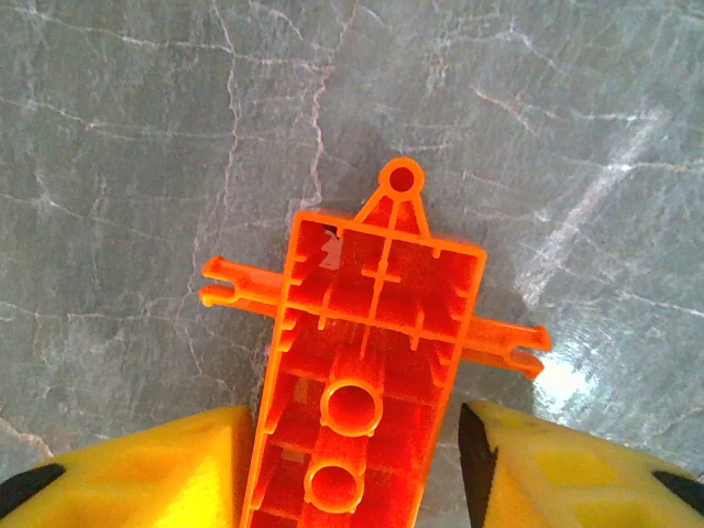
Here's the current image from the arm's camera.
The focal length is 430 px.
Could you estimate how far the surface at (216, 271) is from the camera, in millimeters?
84mm
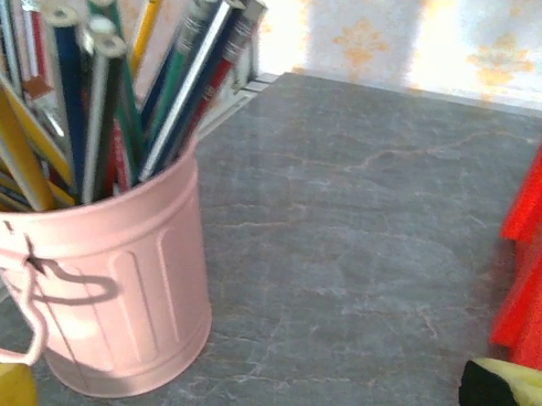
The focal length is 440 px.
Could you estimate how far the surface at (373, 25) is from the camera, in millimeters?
493mm
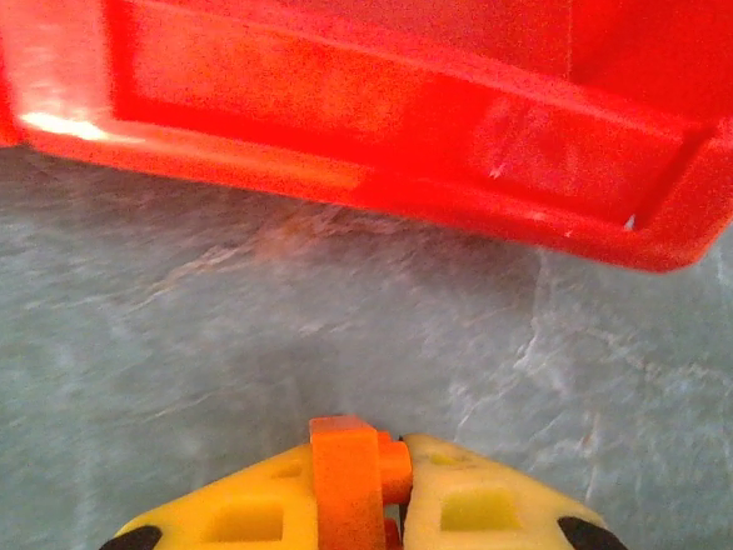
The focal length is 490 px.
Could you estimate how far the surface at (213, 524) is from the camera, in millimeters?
66mm
